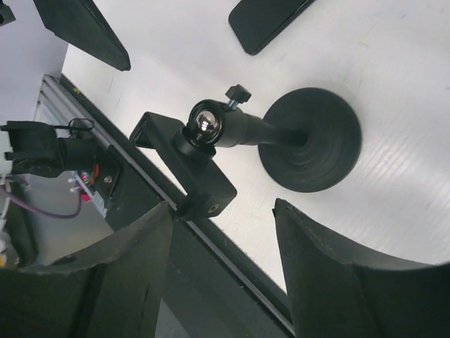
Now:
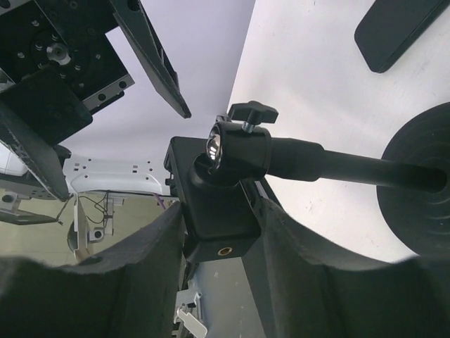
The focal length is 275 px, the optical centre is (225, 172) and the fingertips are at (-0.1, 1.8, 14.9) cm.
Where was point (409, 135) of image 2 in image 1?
[283, 107]
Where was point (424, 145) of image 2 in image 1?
[292, 113]
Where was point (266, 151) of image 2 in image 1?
[244, 124]
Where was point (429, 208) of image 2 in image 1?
[296, 156]
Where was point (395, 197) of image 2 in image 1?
[273, 150]
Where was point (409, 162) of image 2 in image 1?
[285, 126]
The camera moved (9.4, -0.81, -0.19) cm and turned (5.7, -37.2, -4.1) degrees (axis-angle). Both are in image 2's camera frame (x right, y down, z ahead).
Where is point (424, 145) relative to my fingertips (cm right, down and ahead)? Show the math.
In image 1: (292, 113)
Lens distortion: small
With the camera's turn undone = (292, 113) rotated by (-5.7, 37.2, 4.1) degrees = (565, 135)
Parallax in x = 565 − 424 = 141 px
Pixels from centre = 565 − 225 = 340 px
Depth = (focal length × move right − pixels from centre × move ahead) / parallax = (275 × 9.4 − 340 × (-0.19)) / 141 = (2585 − (-64.6)) / 141 = 2649.6 / 141 = 18.8 cm
Right of the camera ≈ 13.8 cm
Down from the camera ≈ -1.9 cm
From the fingertips = (right, down, depth) − fingertips = (13.8, -1.9, 18.8) − (-0.1, 1.8, 14.9) = (13.9, -3.7, 3.9) cm
Between the fingers? no
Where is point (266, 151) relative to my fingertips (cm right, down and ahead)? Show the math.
In image 1: (244, 124)
Lens distortion: small
With the camera's turn undone = (244, 124) rotated by (-5.7, 37.2, 4.1) degrees = (467, 152)
Parallax in x = 467 − 266 = 201 px
Pixels from centre = 467 − 225 = 242 px
Depth = (focal length × move right − pixels from centre × move ahead) / parallax = (275 × 9.4 − 242 × (-0.19)) / 201 = (2585 − (-45.98)) / 201 = 2630.98 / 201 = 13.1 cm
Right of the camera = (x − centre x) × depth / focal length = (266 − 225) × 13.1 / 275 = 2.0 cm
Down from the camera = (y − centre y) × depth / focal length = (151 − 172) × 13.1 / 275 = -1.0 cm
From the fingertips = (right, down, depth) − fingertips = (2.0, -1.0, 13.1) − (-0.1, 1.8, 14.9) = (2.1, -2.8, -1.8) cm
Between the fingers? no
